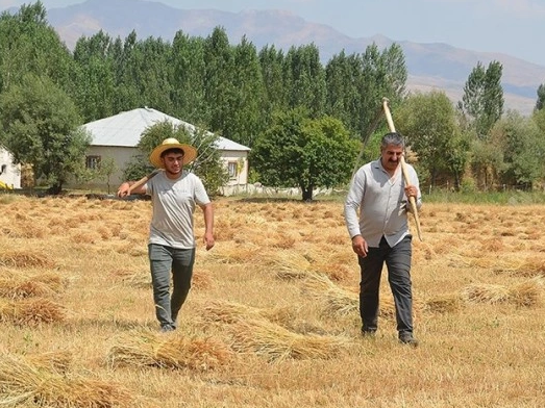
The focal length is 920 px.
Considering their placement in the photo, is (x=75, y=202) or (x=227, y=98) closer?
(x=75, y=202)

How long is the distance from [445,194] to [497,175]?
46.2 ft

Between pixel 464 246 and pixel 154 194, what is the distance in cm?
1343

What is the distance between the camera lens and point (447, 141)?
6188 centimetres

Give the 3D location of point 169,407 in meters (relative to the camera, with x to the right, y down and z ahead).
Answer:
(-0.66, 1.30, 5.86)

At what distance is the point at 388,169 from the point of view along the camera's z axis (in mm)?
8471

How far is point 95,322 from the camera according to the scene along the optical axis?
9377mm

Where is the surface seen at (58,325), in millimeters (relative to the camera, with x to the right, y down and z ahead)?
(-2104, 1197, 9132)

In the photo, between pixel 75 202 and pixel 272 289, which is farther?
pixel 75 202

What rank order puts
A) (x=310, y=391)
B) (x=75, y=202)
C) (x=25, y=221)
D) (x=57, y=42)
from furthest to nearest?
(x=57, y=42), (x=75, y=202), (x=25, y=221), (x=310, y=391)

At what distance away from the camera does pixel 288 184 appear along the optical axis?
53.3 m

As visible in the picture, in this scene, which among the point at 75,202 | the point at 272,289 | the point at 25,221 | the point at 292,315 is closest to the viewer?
the point at 292,315

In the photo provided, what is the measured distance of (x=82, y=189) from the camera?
190ft

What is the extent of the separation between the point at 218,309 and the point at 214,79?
54.8 meters

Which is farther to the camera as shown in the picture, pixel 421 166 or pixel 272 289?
pixel 421 166

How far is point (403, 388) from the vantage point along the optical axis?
6.35m

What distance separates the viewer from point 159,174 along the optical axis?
9.02 m

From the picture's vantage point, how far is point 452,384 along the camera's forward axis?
6496mm

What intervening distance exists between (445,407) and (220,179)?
1890 inches

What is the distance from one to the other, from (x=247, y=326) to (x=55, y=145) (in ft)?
148

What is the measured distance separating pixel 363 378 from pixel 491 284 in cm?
549

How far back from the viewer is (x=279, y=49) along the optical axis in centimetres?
7325

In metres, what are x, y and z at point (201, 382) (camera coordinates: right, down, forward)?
(-0.51, 1.28, 6.61)
